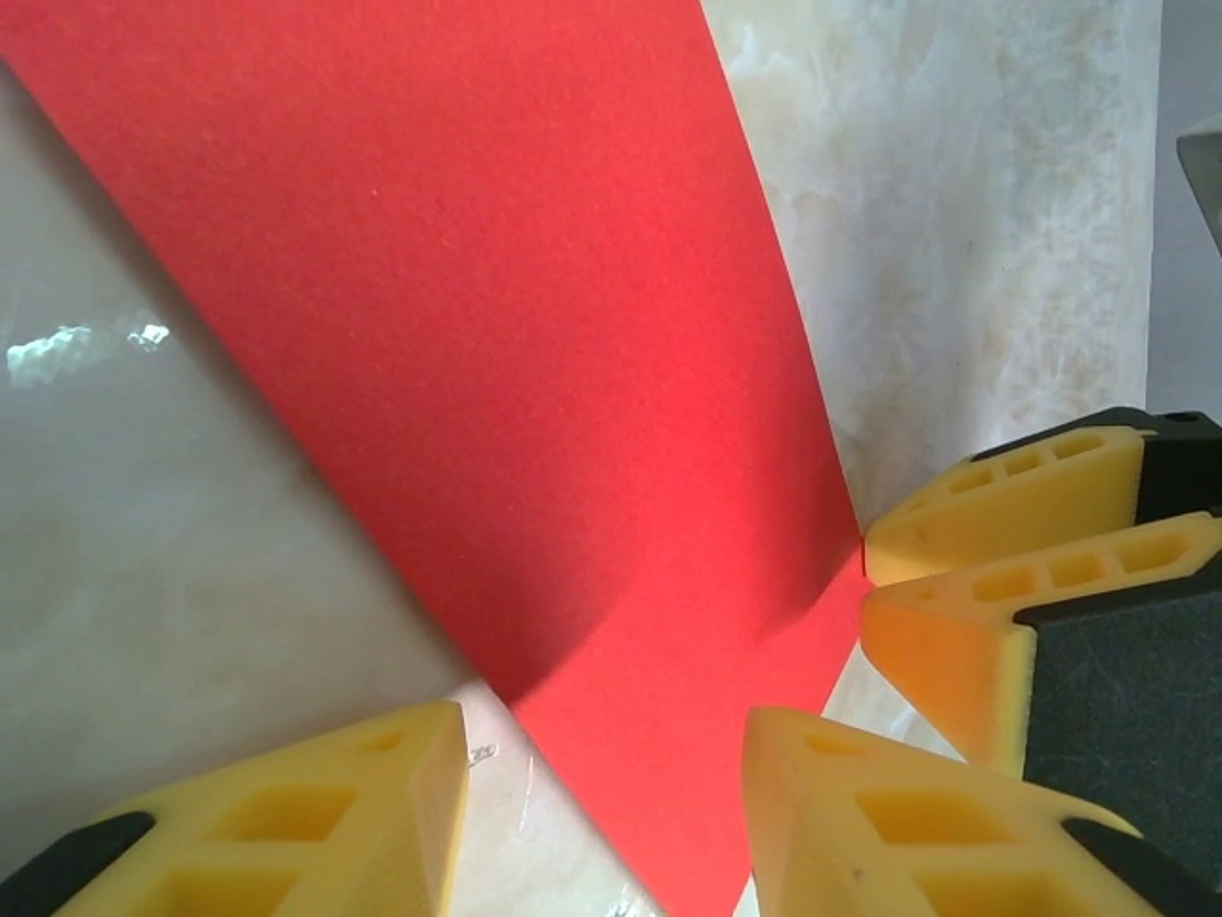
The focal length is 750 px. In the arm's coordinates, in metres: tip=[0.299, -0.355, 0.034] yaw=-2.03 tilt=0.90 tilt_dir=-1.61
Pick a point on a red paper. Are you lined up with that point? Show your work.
Red paper: at (468, 228)
Where the gripper would land if lowered straight down: (512, 698)
Error right in the image ≈ -0.006 m
Error up in the image ≈ 0.063 m
Image right, in the arm's axes = (cos(yaw), sin(yaw)) = (cos(-2.03), sin(-2.03)) = (-0.443, -0.896)
Image up, in the arm's axes = (-sin(yaw), cos(yaw)) = (0.896, -0.443)
Move = error right · image right + error up · image up = -0.006 · (-0.443, -0.896) + 0.063 · (0.896, -0.443) = (0.059, -0.023) m
Goal = tip + move = (0.299, -0.355) + (0.059, -0.023) = (0.358, -0.378) m
Length of the move = √(0.059² + (-0.023)²) = 0.063 m
Lined up (within 0.02 m)? 0.063 ≥ 0.02, so no
